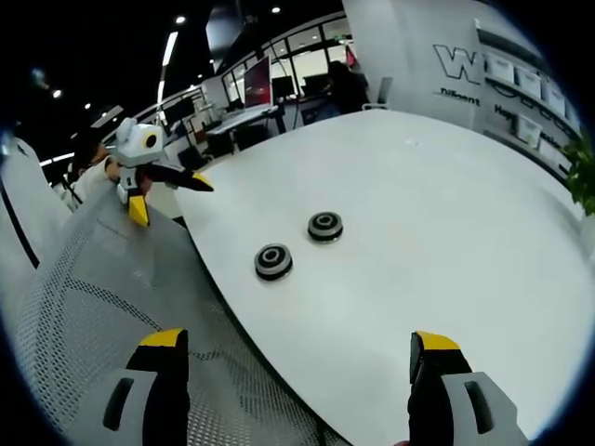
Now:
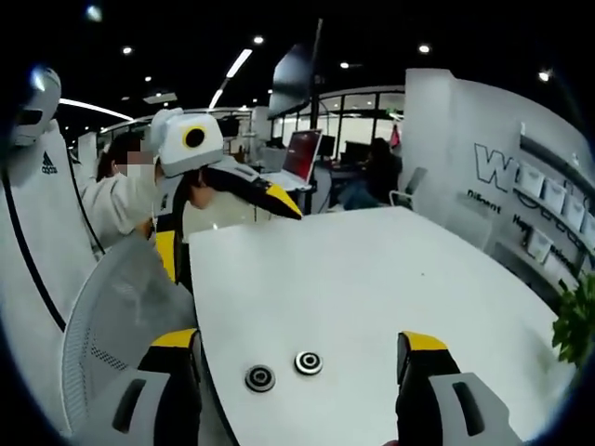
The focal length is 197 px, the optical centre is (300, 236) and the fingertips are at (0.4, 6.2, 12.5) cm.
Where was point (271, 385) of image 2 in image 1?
[285, 265]
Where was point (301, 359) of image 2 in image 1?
[314, 221]
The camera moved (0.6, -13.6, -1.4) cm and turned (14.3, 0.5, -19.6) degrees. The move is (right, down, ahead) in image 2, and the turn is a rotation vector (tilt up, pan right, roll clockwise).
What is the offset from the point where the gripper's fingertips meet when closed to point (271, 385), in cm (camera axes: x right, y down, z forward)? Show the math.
In image 1: (285, 265)
Lens distortion: too large to triangulate
Depth by eye ≈ 21.3 cm
Right of the camera ≈ -4.0 cm
Down from the camera ≈ 20.7 cm
Offset = (right, down, depth) − fingertips = (-4.0, 20.7, 21.3) − (0.4, 6.2, 12.5) = (-4.4, 14.5, 8.8) cm
If I closed now, would that point be between the fingertips? no
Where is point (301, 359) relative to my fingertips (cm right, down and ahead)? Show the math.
In image 1: (314, 221)
Lens distortion: too large to triangulate
Depth by eye ≈ 25.6 cm
Right of the camera ≈ 0.2 cm
Down from the camera ≈ 18.5 cm
Offset = (right, down, depth) − fingertips = (0.2, 18.5, 25.6) − (0.4, 6.2, 12.5) = (-0.2, 12.3, 13.1) cm
If I closed now, would that point be between the fingertips? no
